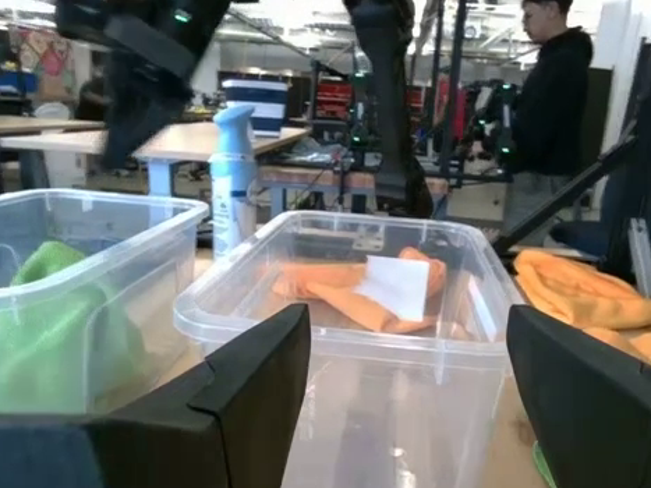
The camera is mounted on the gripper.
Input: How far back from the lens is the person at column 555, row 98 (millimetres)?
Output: 1966 millimetres
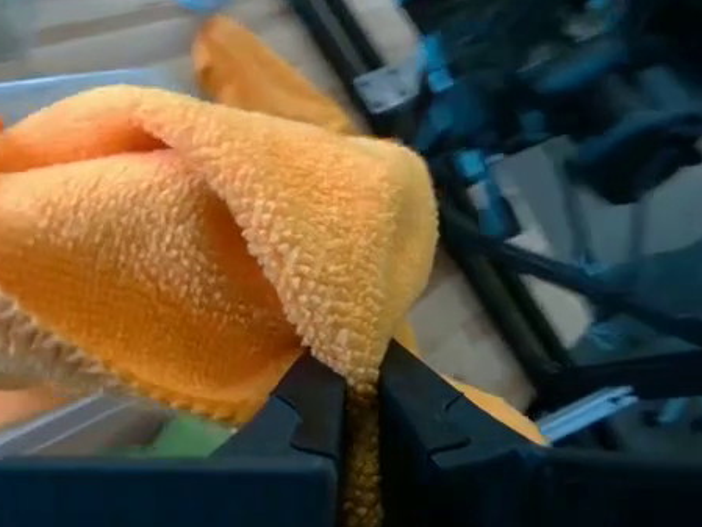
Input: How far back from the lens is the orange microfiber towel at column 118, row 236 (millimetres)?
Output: 103 millimetres
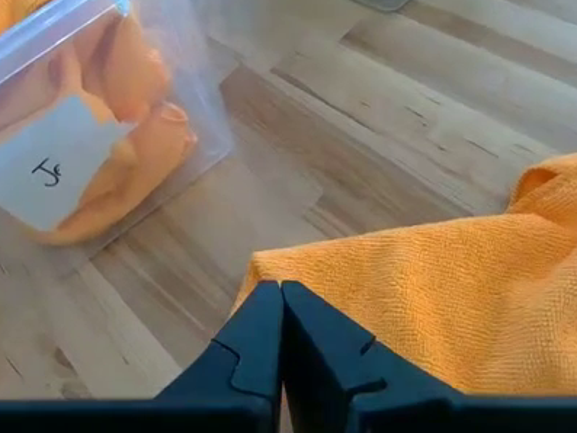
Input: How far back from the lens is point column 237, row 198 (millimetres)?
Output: 287 millimetres
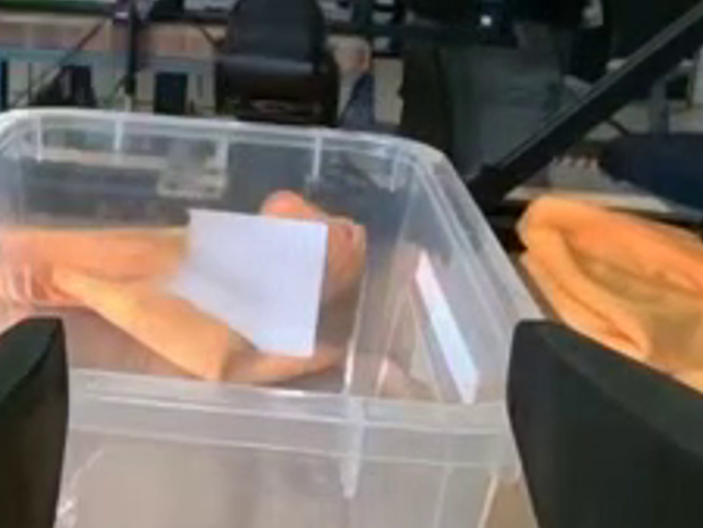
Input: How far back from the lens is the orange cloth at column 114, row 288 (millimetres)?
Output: 411 millimetres
